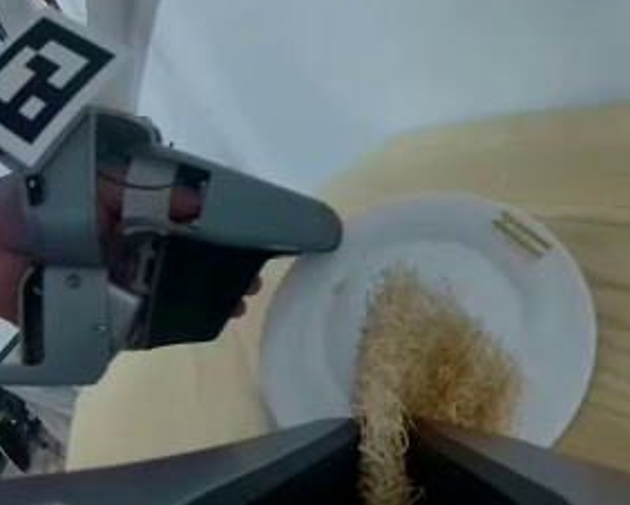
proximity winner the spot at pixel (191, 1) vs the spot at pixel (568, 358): The spot at pixel (568, 358)
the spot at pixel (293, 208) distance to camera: 167 millimetres
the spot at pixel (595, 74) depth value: 245 millimetres
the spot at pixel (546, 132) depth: 270 millimetres
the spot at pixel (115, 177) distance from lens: 140 millimetres
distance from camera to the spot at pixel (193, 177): 150 millimetres
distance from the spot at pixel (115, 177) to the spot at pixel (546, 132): 347 millimetres
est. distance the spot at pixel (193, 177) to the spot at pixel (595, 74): 378 millimetres
